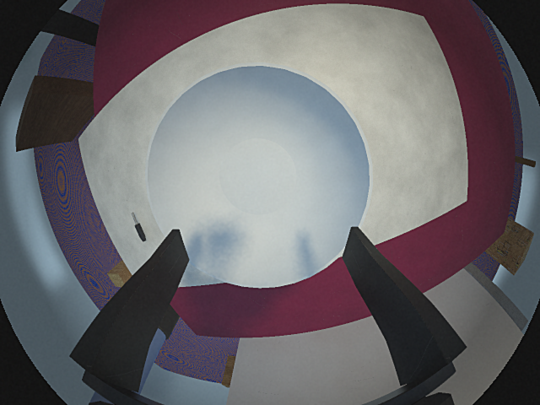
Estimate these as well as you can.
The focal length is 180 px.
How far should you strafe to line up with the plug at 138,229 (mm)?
Left 175 mm.
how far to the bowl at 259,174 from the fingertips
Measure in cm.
9.2 cm.
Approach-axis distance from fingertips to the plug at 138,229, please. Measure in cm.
9.2 cm.
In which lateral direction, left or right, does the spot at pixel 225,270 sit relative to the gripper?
Left.
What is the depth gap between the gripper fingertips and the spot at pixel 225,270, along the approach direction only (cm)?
4.2 cm.
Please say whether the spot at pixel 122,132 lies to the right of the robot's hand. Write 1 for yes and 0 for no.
0
